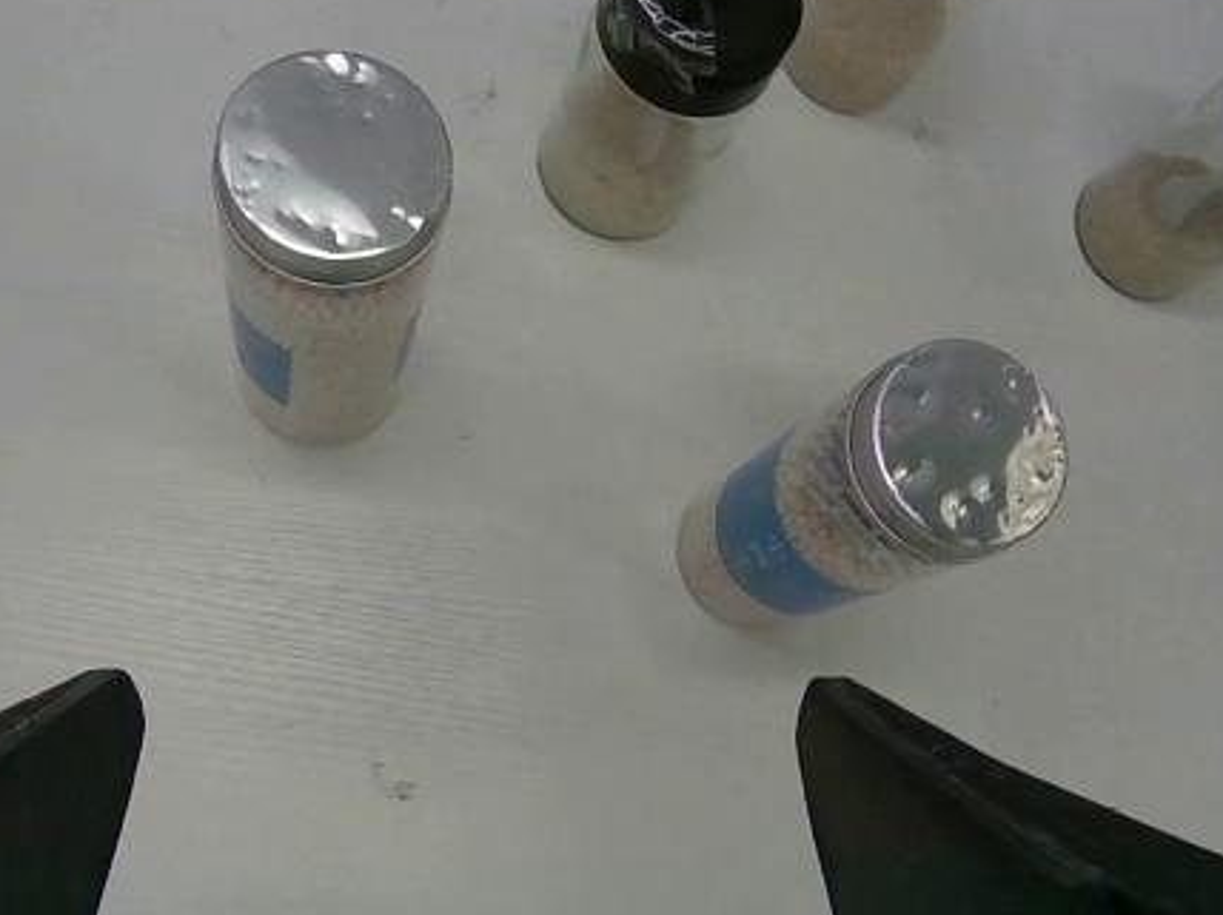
Query: How far apart are the black-lidded jar at (697, 21) and the lid at (334, 149) in real space, point to point, in cm?
Result: About 14 cm.
Query: How wide must the gripper open to fit around the lid at (334, 149), in cm?
Result: About 5 cm.
Query: How far into the scene is the lid at (334, 149), counting from the camera, in cm?
Result: About 26 cm.
